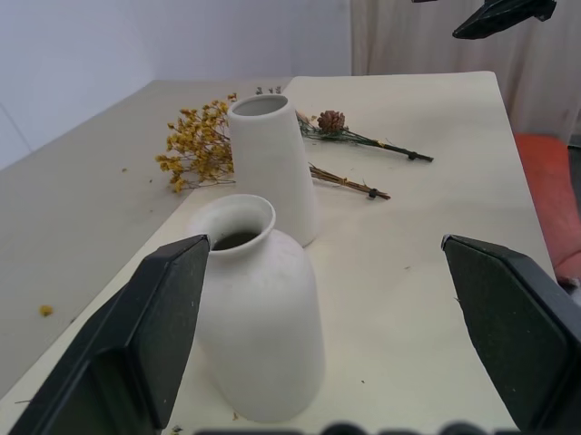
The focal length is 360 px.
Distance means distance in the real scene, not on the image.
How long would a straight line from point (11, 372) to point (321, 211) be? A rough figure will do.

311 mm

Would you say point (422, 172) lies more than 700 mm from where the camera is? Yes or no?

no

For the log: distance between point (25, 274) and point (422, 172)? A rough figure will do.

460 mm

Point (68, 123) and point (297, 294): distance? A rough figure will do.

709 mm

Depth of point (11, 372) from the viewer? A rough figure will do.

285 mm

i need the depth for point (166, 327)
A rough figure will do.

71 mm

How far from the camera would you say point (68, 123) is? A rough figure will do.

694 mm

